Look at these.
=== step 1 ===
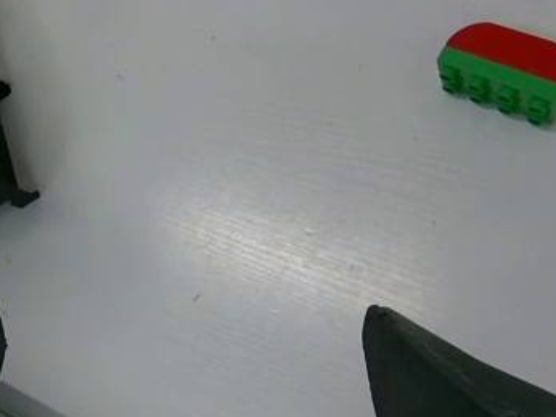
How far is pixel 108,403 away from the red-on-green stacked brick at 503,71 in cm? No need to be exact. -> 31
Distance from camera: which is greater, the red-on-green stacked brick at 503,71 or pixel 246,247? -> pixel 246,247
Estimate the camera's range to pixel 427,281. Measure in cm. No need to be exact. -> 35
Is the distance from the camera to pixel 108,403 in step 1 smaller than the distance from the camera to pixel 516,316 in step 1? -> No
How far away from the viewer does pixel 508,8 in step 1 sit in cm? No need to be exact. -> 38
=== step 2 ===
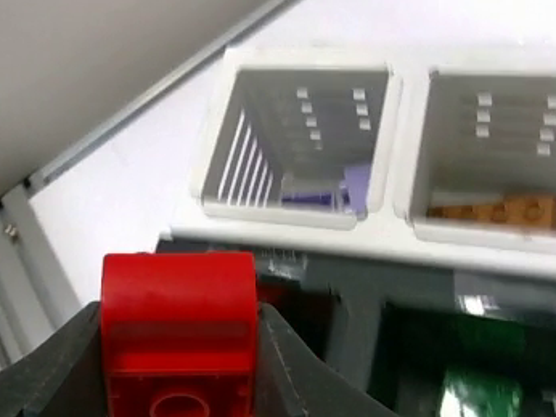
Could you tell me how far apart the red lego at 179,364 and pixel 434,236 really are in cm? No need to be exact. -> 15
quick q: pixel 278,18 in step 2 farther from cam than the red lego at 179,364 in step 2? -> Yes
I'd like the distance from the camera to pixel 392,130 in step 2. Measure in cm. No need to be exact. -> 28
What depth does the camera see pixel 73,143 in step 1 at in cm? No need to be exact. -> 46
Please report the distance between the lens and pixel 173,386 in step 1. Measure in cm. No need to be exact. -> 39
